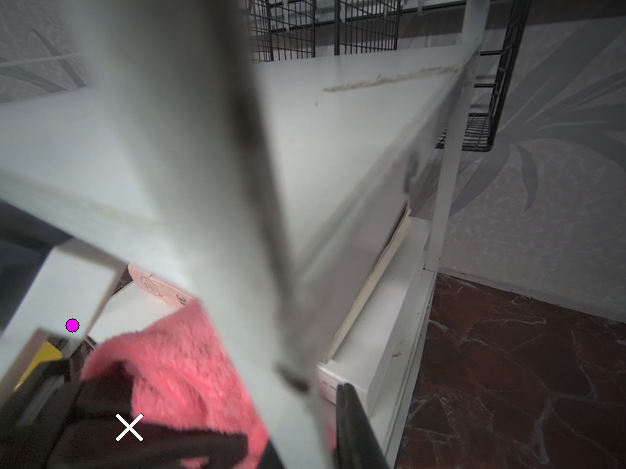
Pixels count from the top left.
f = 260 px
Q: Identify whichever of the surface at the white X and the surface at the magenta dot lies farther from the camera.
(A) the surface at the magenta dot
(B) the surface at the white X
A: (B) the surface at the white X
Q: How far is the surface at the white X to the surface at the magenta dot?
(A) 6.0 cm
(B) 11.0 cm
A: (A) 6.0 cm
